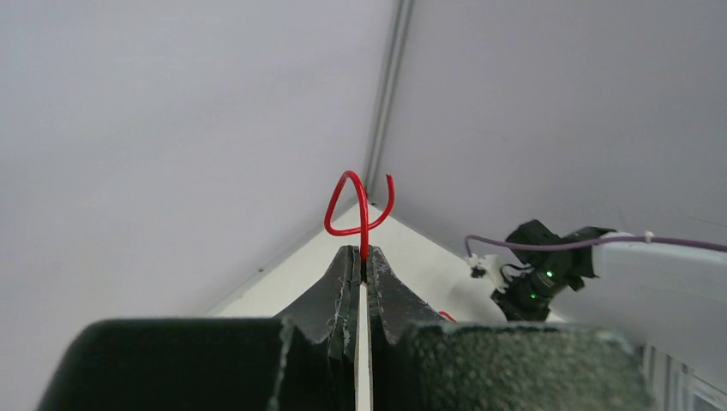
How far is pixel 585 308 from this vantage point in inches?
32.50

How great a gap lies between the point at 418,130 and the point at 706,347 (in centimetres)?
71.2

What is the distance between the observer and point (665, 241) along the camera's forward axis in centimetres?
45.0

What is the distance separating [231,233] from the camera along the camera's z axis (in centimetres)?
65.2

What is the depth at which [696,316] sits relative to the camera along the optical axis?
691 millimetres

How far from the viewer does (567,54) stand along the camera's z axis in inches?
23.58

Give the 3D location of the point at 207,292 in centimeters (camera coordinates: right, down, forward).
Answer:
(-29.6, 15.3, 67.7)

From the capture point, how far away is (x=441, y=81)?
75.3 cm

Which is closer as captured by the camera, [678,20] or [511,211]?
[678,20]

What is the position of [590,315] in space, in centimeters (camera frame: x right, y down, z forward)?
(49.7, 24.0, 82.7)

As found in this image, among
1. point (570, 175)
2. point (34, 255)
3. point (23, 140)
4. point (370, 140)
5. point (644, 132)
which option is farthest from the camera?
point (370, 140)

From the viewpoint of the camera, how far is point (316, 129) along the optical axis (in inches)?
27.81

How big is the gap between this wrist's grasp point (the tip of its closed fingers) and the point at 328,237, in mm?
741

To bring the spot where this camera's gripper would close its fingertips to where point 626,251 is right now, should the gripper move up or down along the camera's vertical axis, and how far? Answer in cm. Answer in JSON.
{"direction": "down", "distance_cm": 3.6}

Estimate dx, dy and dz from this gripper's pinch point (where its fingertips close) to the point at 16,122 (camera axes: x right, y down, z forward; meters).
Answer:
(-0.305, -0.094, 0.171)

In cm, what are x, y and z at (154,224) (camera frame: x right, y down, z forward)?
(-29.1, 2.2, 50.1)

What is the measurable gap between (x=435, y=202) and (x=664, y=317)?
51.7 cm

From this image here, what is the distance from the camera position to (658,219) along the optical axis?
25.23 inches

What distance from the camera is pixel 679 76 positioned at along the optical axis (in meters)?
0.531

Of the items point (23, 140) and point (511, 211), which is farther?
point (511, 211)

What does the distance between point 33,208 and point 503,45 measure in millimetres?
699

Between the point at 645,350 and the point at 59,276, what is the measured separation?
102.1cm

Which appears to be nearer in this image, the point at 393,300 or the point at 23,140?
the point at 393,300

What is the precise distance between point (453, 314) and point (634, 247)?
1.257ft

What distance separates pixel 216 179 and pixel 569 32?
59.5cm

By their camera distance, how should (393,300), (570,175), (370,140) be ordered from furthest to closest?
(370,140)
(570,175)
(393,300)

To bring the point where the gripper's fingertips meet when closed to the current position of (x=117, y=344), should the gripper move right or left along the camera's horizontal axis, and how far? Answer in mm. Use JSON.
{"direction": "left", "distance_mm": 20}
